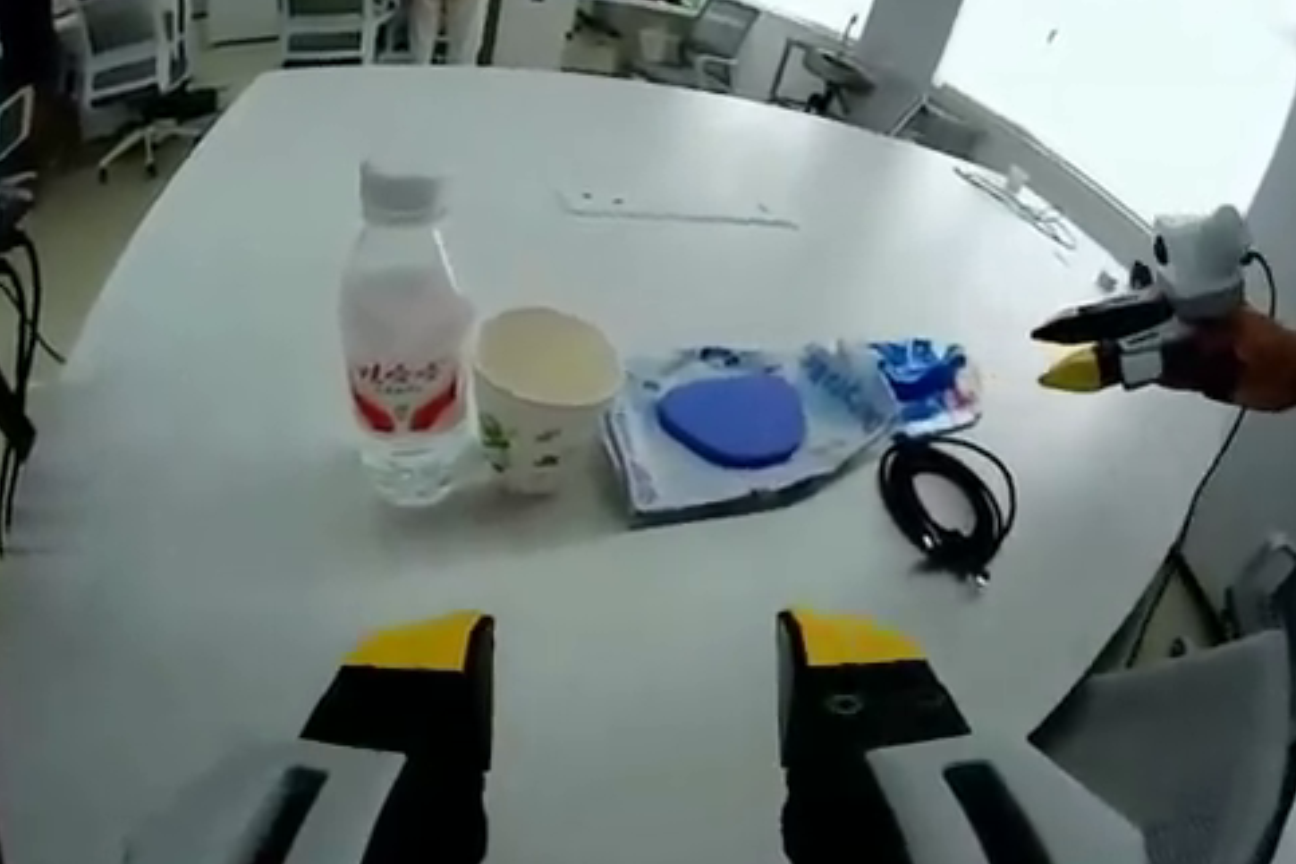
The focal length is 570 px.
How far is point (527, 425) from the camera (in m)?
0.255
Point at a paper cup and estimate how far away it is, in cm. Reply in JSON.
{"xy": [543, 401], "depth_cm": 24.4}
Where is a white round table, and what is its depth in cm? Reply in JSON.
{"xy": [245, 535], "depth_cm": 22.9}
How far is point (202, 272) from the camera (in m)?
0.359
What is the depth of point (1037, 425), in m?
0.472
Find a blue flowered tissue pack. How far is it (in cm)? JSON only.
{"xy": [916, 374], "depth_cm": 42.8}
